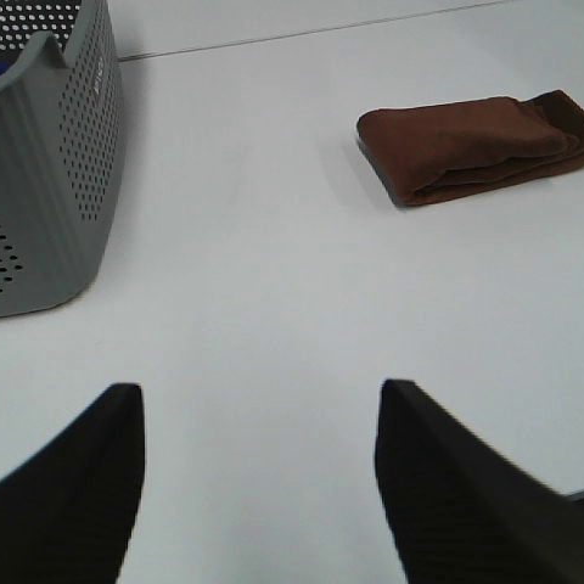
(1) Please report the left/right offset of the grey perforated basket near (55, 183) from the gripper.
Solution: It comes to 12.6 centimeters to the left.
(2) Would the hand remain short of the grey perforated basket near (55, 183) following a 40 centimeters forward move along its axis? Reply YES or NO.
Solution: NO
